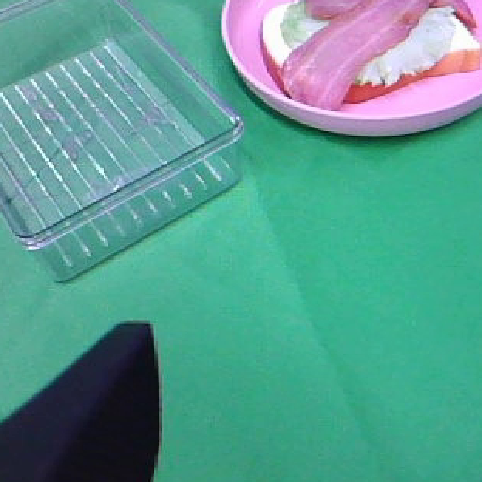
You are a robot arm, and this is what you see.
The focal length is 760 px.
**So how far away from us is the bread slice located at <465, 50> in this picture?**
20 inches

